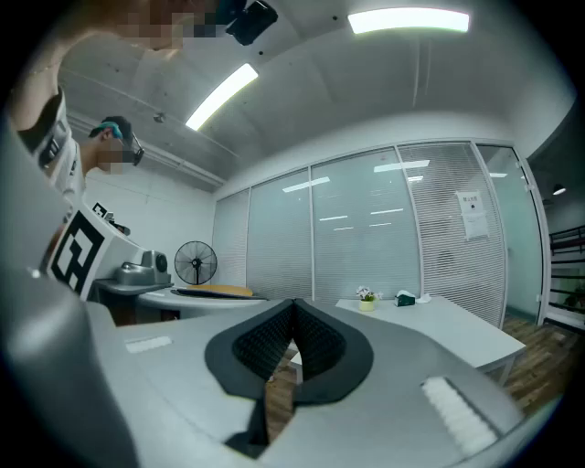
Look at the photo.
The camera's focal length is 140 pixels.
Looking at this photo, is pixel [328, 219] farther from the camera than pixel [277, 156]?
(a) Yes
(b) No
b
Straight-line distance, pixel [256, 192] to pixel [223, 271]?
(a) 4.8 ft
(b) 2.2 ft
a
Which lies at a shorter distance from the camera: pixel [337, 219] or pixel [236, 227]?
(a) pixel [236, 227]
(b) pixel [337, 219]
b
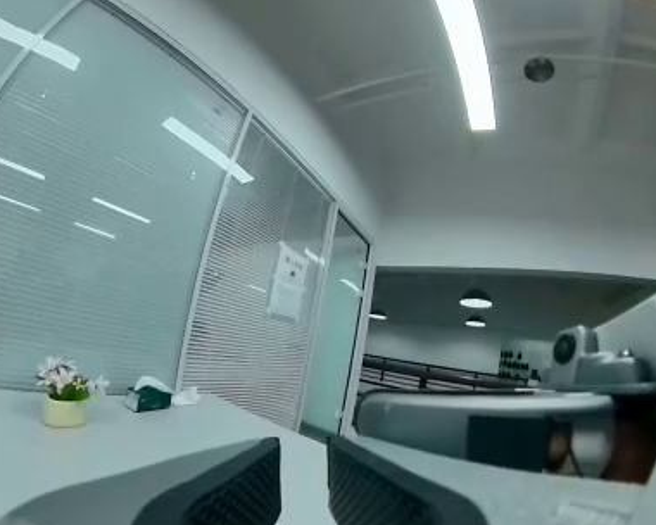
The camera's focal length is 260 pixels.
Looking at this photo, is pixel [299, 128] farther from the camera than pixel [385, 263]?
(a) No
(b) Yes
a
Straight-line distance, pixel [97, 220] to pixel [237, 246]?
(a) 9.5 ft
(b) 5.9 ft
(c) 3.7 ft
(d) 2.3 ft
d
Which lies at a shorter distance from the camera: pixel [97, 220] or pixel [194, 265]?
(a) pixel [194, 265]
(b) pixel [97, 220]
b
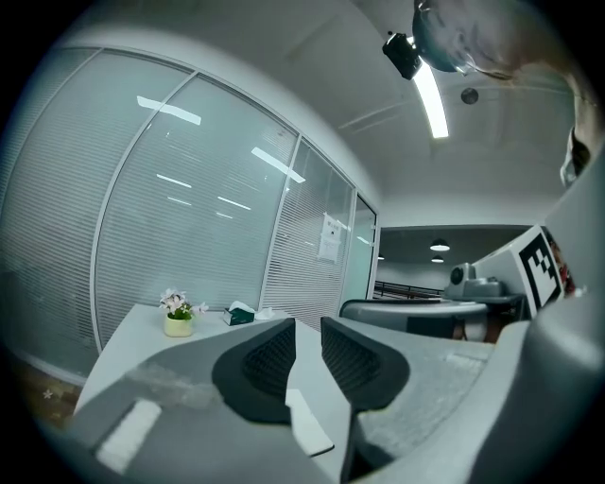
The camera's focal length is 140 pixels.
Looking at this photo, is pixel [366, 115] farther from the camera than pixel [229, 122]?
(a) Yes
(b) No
a
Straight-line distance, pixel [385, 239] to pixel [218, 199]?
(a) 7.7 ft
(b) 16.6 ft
b
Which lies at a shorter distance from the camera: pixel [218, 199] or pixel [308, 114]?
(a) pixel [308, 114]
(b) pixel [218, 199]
b
